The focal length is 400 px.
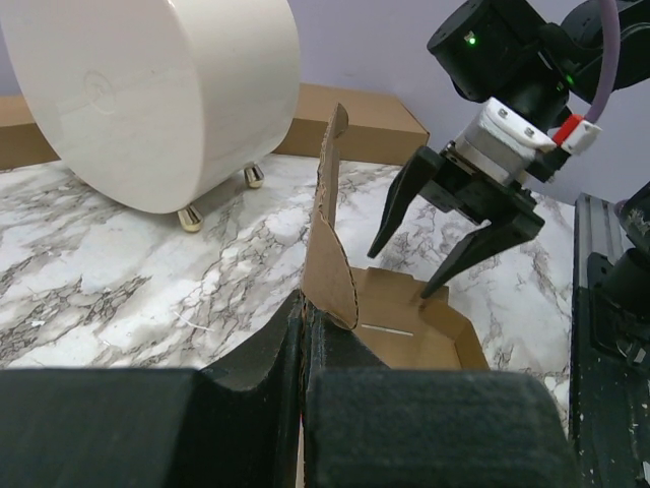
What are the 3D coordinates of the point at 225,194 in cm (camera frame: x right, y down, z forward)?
(-12.9, -6.9, 50.1)

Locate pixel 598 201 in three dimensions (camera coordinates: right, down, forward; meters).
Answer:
(0.476, -0.084, 0.695)

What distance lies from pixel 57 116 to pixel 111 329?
23.2cm

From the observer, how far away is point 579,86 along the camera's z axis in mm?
290

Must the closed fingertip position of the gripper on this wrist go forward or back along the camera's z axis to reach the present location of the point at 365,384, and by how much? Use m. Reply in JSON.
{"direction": "back", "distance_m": 0.116}

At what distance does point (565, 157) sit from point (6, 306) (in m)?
0.417

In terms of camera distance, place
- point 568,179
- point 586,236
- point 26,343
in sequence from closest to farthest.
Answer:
1. point 26,343
2. point 586,236
3. point 568,179

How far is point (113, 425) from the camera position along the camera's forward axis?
0.031 meters

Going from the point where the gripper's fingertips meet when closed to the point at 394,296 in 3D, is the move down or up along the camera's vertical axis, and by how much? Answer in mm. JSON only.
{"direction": "down", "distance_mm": 28}

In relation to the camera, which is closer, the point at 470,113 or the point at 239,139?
the point at 239,139

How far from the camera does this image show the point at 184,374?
0.109 ft

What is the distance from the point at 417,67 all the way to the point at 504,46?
0.487 metres

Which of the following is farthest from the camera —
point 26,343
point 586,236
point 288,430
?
point 586,236

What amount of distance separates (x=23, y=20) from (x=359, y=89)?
1.916ft

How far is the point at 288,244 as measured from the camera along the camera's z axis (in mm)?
446

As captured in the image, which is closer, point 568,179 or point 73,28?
point 73,28

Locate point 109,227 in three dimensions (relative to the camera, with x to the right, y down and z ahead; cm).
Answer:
(-22.8, -2.3, 41.1)

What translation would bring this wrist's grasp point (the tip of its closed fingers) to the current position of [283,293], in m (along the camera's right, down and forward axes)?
(-0.036, 0.024, 0.235)

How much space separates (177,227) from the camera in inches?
16.99

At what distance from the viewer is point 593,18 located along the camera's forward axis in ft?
0.939

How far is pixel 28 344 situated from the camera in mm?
292

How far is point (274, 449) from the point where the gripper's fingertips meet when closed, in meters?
0.091

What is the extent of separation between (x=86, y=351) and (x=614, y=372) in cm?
47.1

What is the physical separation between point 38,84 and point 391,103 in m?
0.544

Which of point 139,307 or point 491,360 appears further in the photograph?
point 491,360

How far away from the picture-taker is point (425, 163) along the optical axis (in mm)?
296

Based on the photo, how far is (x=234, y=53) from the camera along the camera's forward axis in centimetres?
32.8
